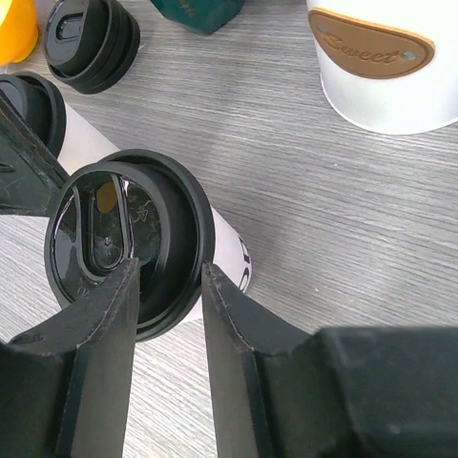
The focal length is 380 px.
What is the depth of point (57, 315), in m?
0.092
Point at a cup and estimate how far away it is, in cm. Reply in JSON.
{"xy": [135, 204], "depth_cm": 15.9}
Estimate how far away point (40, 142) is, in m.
0.178
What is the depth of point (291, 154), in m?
0.259
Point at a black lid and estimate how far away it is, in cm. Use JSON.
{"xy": [77, 23], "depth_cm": 32.8}
